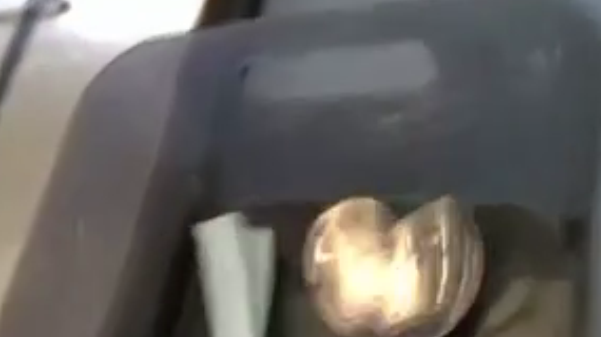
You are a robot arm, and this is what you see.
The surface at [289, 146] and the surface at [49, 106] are 1.735m apart.
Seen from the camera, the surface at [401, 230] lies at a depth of 0.206m.
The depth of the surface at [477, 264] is 0.196m.
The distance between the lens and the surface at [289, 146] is 0.225m.
